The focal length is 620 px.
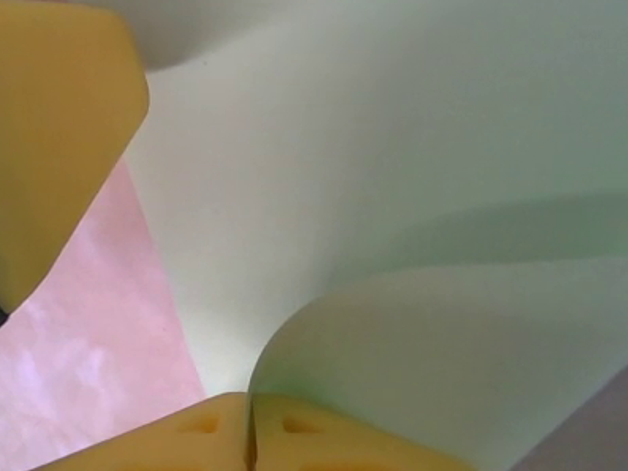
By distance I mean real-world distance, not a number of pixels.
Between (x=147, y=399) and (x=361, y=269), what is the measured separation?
0.064 meters

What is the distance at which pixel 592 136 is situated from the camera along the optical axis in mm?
68

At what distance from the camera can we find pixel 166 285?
112mm

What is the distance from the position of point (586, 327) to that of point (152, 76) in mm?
70

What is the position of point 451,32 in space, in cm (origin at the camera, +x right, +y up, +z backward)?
(1.6, 2.3, -7.1)

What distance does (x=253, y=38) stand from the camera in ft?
0.273

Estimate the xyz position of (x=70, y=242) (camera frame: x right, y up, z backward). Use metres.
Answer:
(-0.050, -0.002, -0.123)

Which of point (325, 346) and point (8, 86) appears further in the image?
point (325, 346)

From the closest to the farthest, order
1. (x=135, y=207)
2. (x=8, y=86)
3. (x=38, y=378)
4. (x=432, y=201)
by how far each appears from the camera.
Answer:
(x=8, y=86) → (x=432, y=201) → (x=135, y=207) → (x=38, y=378)

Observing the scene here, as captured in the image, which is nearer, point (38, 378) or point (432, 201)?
point (432, 201)

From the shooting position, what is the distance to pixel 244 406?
0.085 metres

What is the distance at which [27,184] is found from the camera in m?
0.060

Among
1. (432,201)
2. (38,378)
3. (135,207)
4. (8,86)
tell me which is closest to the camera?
(8,86)

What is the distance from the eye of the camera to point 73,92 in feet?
0.227

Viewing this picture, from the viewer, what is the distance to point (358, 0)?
0.243ft

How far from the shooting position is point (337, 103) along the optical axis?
3.20 inches

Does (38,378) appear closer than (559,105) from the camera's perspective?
No

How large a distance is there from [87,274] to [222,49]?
0.061m

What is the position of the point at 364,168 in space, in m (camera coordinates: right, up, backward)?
(0.007, 0.009, -0.083)

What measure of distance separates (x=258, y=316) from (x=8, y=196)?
5.3 cm

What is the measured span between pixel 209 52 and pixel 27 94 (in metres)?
0.033

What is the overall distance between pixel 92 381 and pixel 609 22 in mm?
122

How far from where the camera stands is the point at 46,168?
0.208ft
